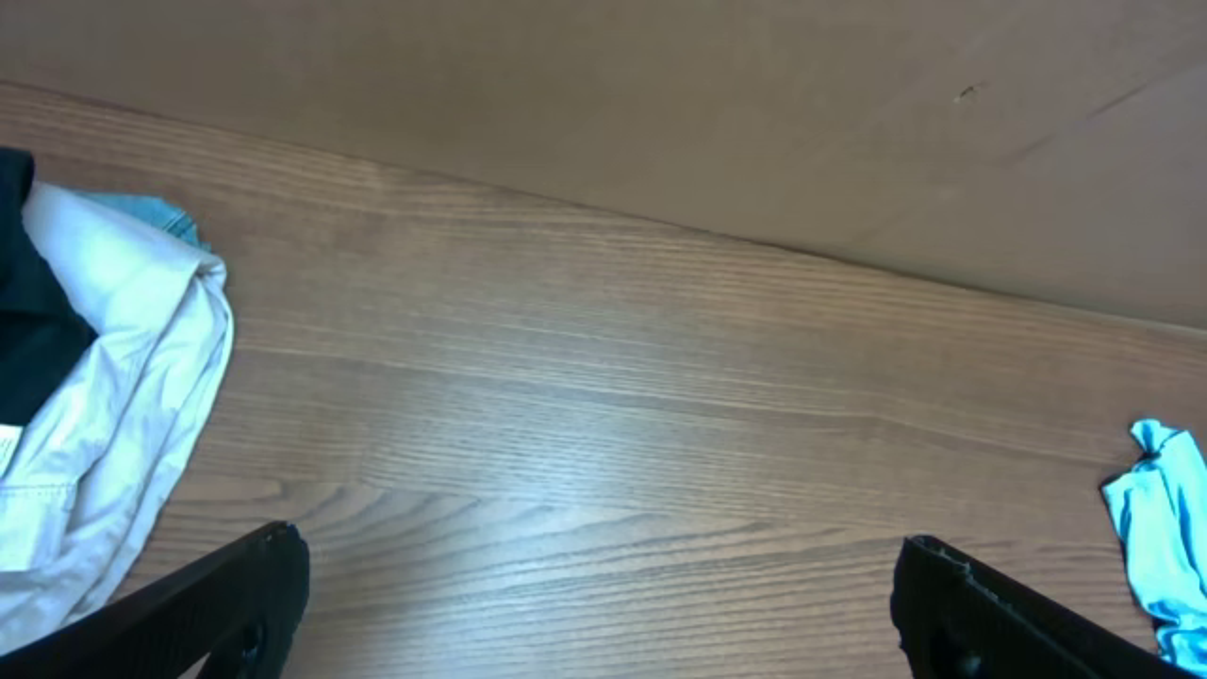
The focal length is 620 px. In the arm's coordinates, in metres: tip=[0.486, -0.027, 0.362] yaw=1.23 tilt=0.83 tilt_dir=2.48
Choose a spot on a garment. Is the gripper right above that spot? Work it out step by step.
Garment: at (48, 336)
Spot straight below the gripper: (431, 542)
Error right in the picture ≈ -0.206 m
Error up in the picture ≈ 0.099 m
Picture right, in the arm's axes = (cos(yaw), sin(yaw)) = (cos(1.23), sin(1.23)) = (0.334, 0.942)
Picture up, in the arm's axes = (-sin(yaw), cos(yaw)) = (-0.942, 0.334)
Move = error right × picture right + error up × picture up = -0.206 × (0.334, 0.942) + 0.099 × (-0.942, 0.334) = (-0.162, -0.161) m
Target = tip + move = (0.486, -0.027) + (-0.162, -0.161) = (0.324, -0.188) m
Distance to move = √((-0.162)² + (-0.161)²) = 0.228 m
Lined up (within 0.02 m)? 0.228 ≥ 0.02, so no
